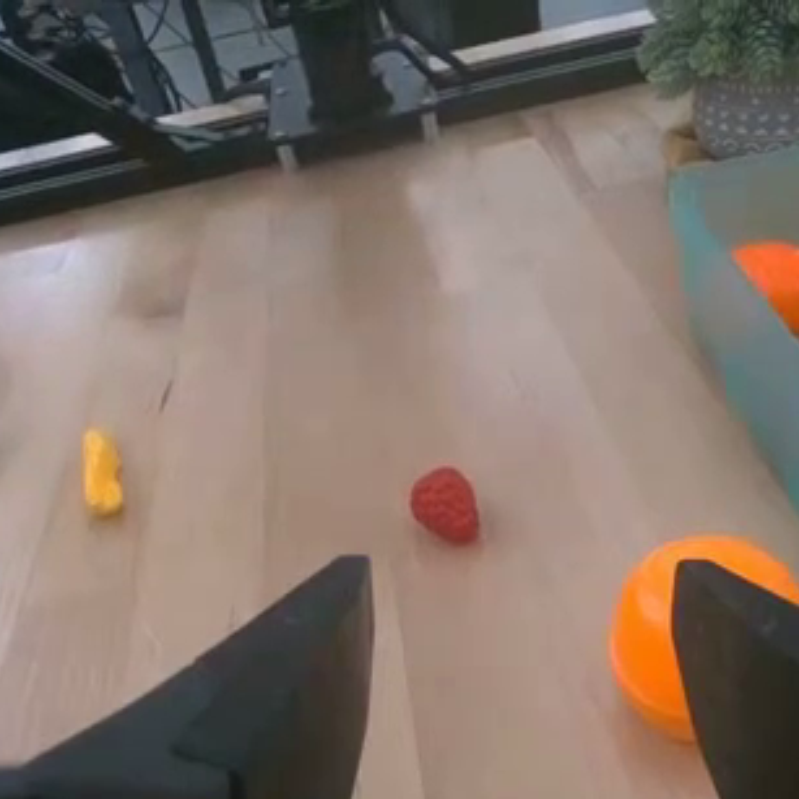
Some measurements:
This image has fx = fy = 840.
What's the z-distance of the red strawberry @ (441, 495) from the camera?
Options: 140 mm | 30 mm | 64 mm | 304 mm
304 mm
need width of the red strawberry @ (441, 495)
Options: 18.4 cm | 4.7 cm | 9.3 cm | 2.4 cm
2.4 cm
